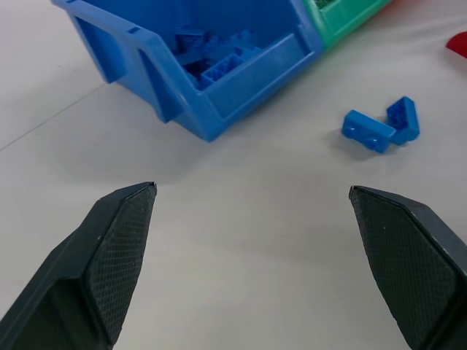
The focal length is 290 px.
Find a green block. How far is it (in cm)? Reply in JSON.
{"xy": [336, 17], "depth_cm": 22.2}
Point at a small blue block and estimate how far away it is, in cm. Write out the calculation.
Location: (360, 127)
Edge pixels: (344, 121), (390, 142)
Size in the image = √((390 - 344)² + (142 - 121)²) = 51 px
Actual size ≈ 3.2 cm
Depth = focal length × actual size / size in the image = 290 × 3.2 / 51 = 18.2 cm
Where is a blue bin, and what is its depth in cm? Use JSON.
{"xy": [205, 60], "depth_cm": 25.7}
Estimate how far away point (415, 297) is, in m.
0.067
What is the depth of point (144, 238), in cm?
8.9
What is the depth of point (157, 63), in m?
0.165
